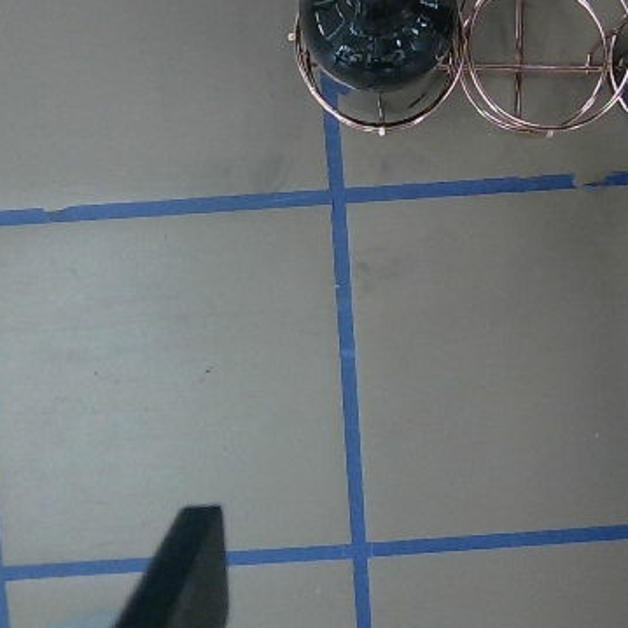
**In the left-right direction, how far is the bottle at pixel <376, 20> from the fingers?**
24 mm left

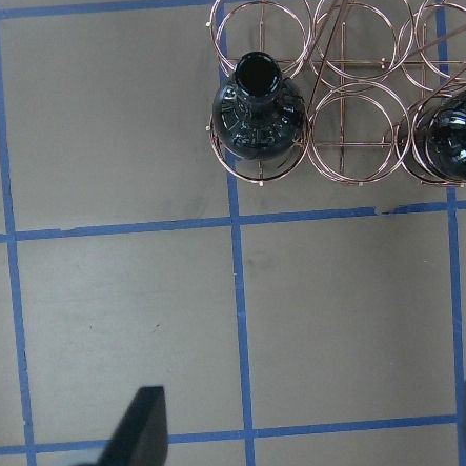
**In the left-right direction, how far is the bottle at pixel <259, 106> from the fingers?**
22 mm left

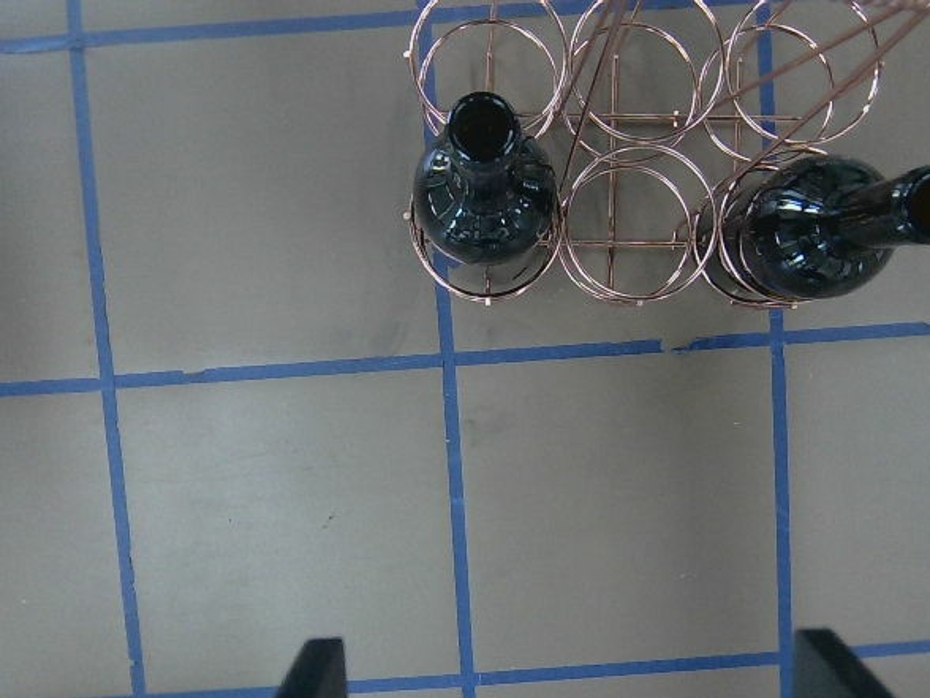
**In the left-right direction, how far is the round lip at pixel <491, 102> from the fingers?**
19 mm left

